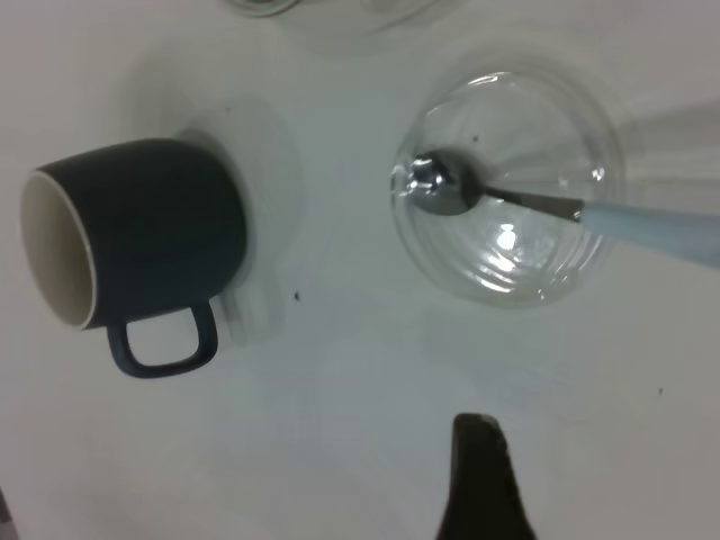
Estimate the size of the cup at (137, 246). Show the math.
Actual span: about 11.9 cm
Opposite edges: (113, 147), (170, 375)
Span in the image = sqrt((170 - 113)^2 + (375 - 147)^2) = 235 px
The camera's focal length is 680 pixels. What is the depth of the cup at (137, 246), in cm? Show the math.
Depth = focal length * actual span / span in the image = 680 * 11.9 / 235 = 34.4 cm
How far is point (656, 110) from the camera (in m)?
0.214
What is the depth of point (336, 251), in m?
0.324
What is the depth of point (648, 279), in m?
0.228
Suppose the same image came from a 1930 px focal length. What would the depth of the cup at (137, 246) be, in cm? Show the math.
Depth = focal length * actual span / span in the image = 1930 * 11.9 / 235 = 97.7 cm
